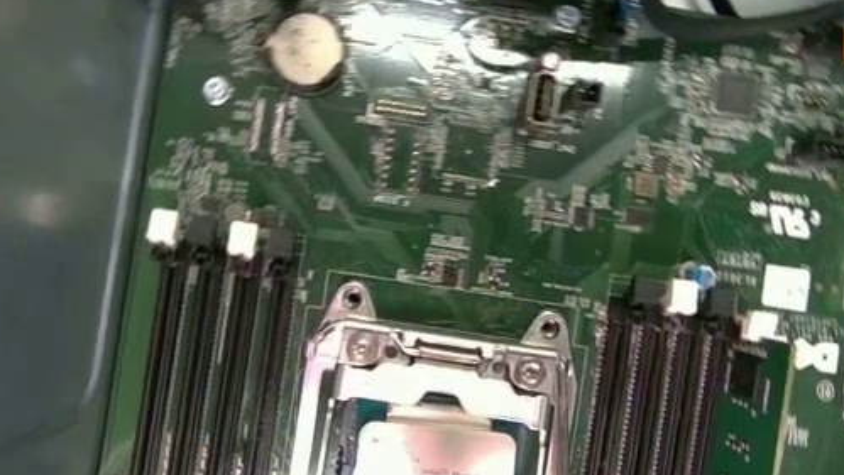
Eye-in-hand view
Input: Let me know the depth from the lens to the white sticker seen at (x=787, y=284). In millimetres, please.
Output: It's 191mm away.
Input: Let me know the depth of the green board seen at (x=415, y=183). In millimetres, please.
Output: It's 189mm away.
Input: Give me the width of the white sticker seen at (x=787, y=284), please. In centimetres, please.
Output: Close to 1.4cm.
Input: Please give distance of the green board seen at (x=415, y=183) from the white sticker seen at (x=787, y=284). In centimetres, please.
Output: That's roughly 11.1cm.
